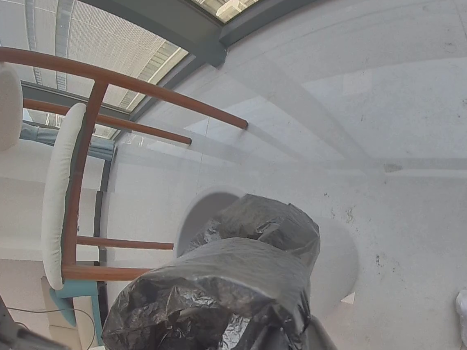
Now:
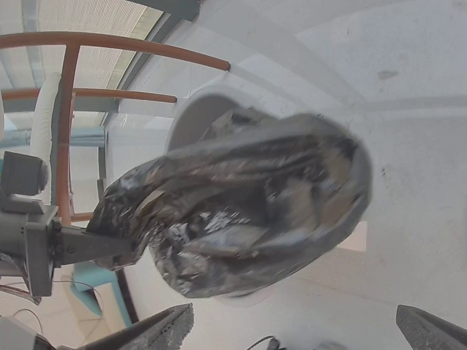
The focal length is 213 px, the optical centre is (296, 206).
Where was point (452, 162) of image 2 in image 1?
[440, 258]
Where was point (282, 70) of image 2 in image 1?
[295, 143]
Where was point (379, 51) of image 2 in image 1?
[388, 144]
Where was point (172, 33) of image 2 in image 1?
[195, 73]
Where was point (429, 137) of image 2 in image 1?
[422, 233]
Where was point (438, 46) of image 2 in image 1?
[443, 148]
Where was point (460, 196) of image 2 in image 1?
[443, 289]
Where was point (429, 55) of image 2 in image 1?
[433, 155]
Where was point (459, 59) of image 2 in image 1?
[460, 163]
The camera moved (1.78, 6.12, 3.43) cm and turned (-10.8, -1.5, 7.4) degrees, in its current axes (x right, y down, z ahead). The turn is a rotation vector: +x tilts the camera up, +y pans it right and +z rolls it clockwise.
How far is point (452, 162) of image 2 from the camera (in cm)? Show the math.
Same point in image 1: (440, 258)
Lens distortion: too large to triangulate
Depth by eye ≈ 26.3 cm
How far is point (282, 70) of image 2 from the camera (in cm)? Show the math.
Same point in image 1: (295, 143)
Lens distortion: too large to triangulate
Depth by eye ≈ 41.2 cm
